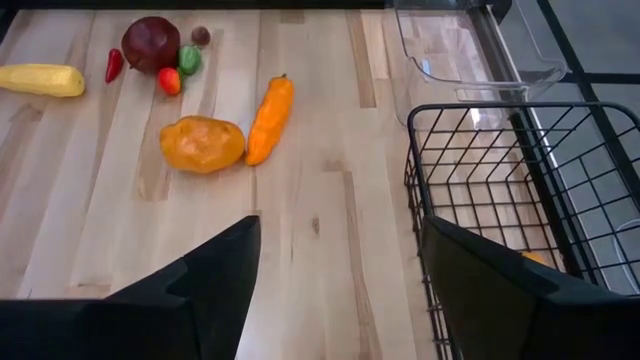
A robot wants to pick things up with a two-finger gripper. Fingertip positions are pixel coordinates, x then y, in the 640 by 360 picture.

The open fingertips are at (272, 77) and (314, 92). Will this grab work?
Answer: No

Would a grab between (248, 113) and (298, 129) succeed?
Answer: Yes

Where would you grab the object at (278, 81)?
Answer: [[250, 121], [292, 131]]

